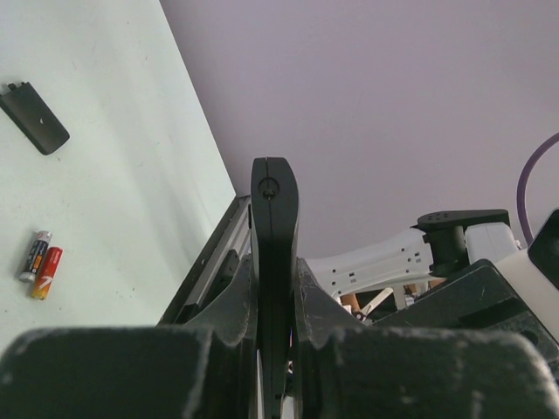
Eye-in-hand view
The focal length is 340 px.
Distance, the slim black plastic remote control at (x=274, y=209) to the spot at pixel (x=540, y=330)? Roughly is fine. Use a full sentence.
Going straight from the slim black plastic remote control at (x=274, y=209) to the spot at pixel (x=540, y=330) covers 15 centimetres.
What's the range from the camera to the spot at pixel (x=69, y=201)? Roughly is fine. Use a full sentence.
Judging by eye, the spot at pixel (x=69, y=201) is 32 centimetres from the camera.
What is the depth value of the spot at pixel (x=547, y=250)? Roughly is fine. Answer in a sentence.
The distance between the camera and the spot at pixel (x=547, y=250) comes out to 18 centimetres.
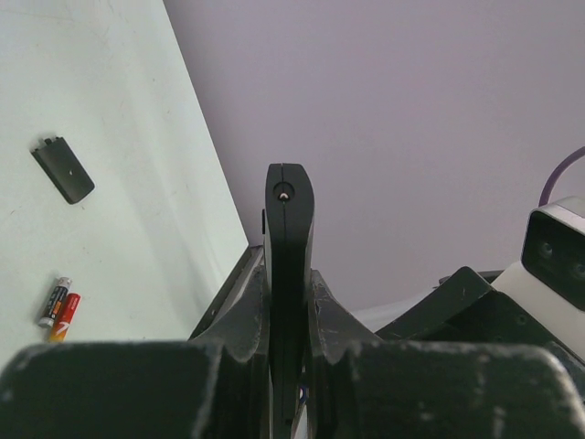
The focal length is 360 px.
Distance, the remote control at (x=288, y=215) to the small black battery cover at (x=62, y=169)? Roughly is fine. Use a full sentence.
Going straight from the remote control at (x=288, y=215) to the small black battery cover at (x=62, y=169) covers 31 centimetres.
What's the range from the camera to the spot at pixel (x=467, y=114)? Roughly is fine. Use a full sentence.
Judging by eye, the spot at pixel (x=467, y=114) is 67 centimetres from the camera.
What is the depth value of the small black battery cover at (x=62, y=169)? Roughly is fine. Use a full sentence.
The distance between the camera and the small black battery cover at (x=62, y=169) comes out to 33 centimetres.
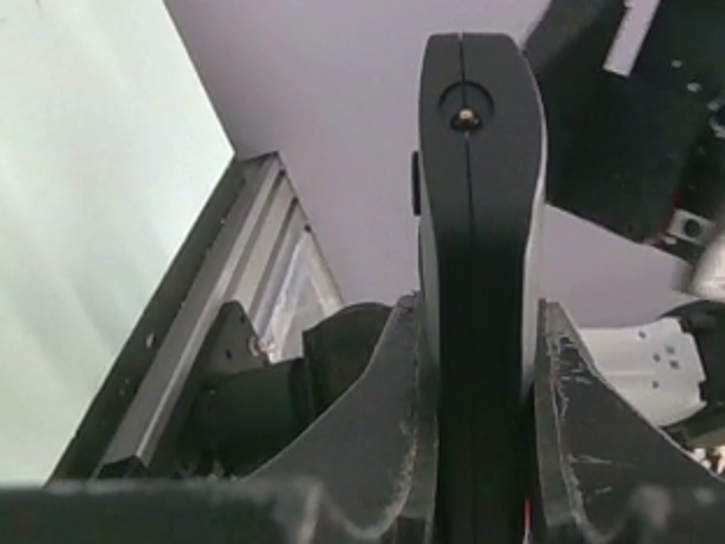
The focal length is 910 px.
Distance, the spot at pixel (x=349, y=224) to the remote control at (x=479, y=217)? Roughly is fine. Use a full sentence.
Going straight from the spot at pixel (x=349, y=224) to the remote control at (x=479, y=217) covers 77 centimetres.
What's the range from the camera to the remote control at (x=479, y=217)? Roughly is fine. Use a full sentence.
Judging by eye, the remote control at (x=479, y=217) is 9 centimetres from the camera.
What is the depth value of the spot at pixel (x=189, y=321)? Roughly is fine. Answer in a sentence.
The distance between the camera and the spot at pixel (x=189, y=321) comes out to 60 centimetres.
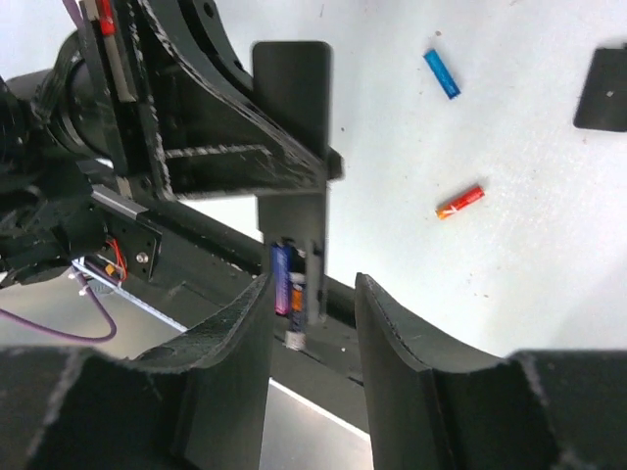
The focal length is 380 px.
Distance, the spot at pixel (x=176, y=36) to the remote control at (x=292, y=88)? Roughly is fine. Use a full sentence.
Going straight from the spot at pixel (x=176, y=36) to the remote control at (x=292, y=88) covers 6 centimetres.
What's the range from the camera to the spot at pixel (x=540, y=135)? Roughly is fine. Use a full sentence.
Judging by eye, the spot at pixel (x=540, y=135) is 31 centimetres from the camera.
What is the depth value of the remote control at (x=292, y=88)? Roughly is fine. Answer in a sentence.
The distance between the camera and the remote control at (x=292, y=88) comes out to 18 centimetres.
